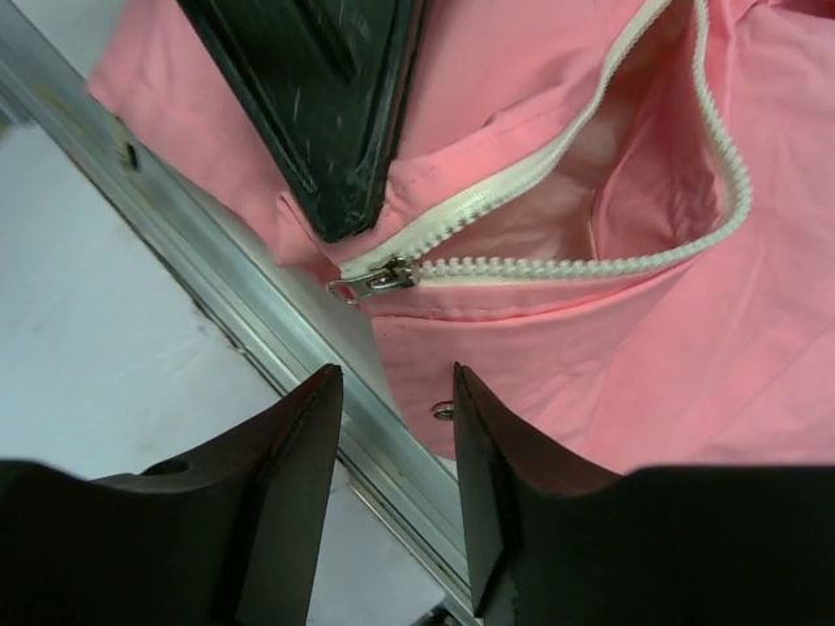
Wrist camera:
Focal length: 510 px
Which way must the metal zipper slider located at (377, 277) move to reach the aluminium rail located at (248, 327), left or right?
Options: left | right
left
To end up at the aluminium rail located at (248, 327), does the metal zipper slider located at (377, 277) have to move farther from the camera or closer to it?
Options: farther | closer
farther
